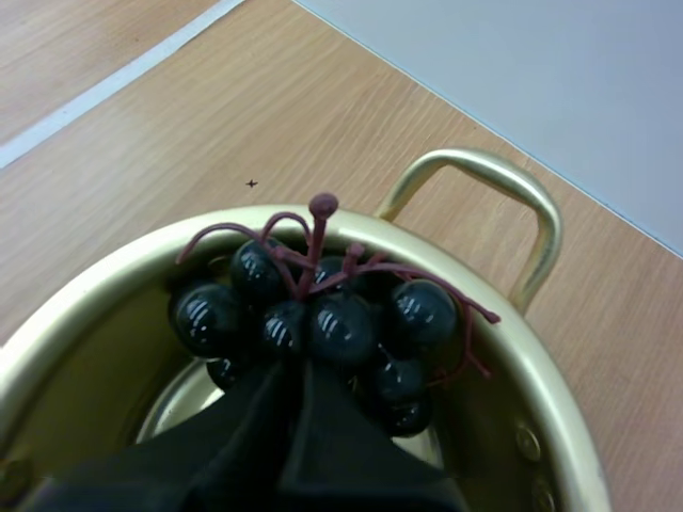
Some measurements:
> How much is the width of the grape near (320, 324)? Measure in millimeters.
17 mm
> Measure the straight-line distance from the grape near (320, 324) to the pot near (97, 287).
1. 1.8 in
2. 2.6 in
2
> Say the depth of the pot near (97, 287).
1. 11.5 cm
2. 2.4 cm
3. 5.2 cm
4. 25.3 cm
1
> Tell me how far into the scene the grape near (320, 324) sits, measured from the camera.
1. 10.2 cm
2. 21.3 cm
1
